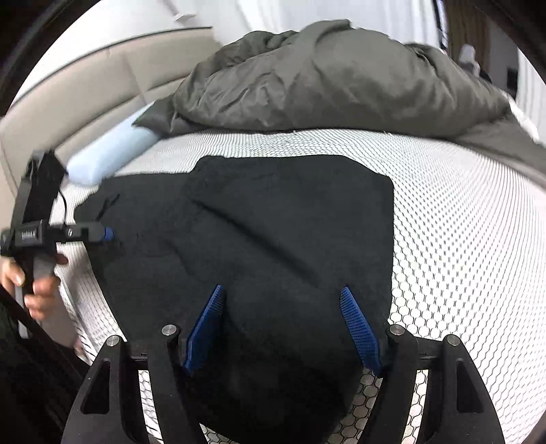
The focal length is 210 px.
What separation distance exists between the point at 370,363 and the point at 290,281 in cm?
8.3

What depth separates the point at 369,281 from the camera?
14.3 centimetres

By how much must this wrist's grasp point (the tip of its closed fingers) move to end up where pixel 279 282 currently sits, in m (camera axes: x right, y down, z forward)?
(-0.003, -0.003, 0.014)

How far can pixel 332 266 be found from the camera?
0.149 metres

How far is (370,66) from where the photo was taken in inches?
11.68

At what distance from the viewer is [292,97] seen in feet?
1.306

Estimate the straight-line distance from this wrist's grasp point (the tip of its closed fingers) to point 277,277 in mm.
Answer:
18

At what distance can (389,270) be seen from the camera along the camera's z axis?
0.150 m

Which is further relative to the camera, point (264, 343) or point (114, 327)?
point (114, 327)

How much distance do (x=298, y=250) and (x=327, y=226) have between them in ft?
0.120

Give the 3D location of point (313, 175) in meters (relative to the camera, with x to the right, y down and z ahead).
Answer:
(0.033, -0.063, 0.212)

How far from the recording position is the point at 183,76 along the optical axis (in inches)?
38.88

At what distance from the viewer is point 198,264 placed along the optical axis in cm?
16.6

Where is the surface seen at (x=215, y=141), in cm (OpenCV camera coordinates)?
(-17.3, -24.4, 48.6)

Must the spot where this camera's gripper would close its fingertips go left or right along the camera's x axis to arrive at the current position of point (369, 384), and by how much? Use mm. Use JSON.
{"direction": "right", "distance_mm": 56}

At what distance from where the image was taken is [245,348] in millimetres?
116

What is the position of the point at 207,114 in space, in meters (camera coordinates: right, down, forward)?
(-0.218, -0.350, 0.508)

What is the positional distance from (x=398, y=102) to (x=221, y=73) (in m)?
0.538

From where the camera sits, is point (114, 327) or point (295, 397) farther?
point (114, 327)

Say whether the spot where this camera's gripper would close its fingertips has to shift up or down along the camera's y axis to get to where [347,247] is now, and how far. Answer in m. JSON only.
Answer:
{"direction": "up", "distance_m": 0.026}

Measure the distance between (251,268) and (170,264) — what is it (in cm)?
8.6

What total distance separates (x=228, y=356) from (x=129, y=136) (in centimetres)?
79.8

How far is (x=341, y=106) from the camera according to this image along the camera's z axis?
0.370 m

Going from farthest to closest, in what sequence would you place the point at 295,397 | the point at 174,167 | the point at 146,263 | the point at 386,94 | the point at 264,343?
1. the point at 174,167
2. the point at 386,94
3. the point at 146,263
4. the point at 264,343
5. the point at 295,397

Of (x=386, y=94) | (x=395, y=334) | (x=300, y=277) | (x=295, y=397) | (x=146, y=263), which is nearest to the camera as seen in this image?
(x=395, y=334)

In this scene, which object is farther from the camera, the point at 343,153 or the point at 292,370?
the point at 343,153

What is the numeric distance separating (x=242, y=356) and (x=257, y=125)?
1.653 ft
